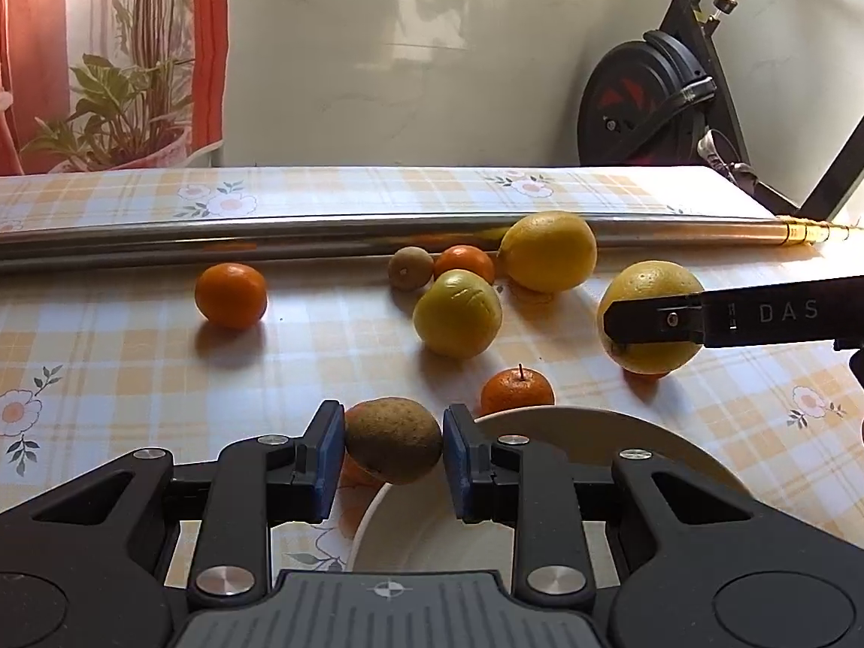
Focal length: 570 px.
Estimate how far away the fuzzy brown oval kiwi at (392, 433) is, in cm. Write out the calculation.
True size ≈ 2.3 cm
Edges: (391, 484), (394, 397)
Apparent size = √((394 - 391)² + (484 - 397)²) = 87 px
Distance = focal length · true size / apparent size = 570 · 2.3 / 87 = 15.1 cm
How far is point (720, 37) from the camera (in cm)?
122.1
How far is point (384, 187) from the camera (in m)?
0.470
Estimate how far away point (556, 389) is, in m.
0.299
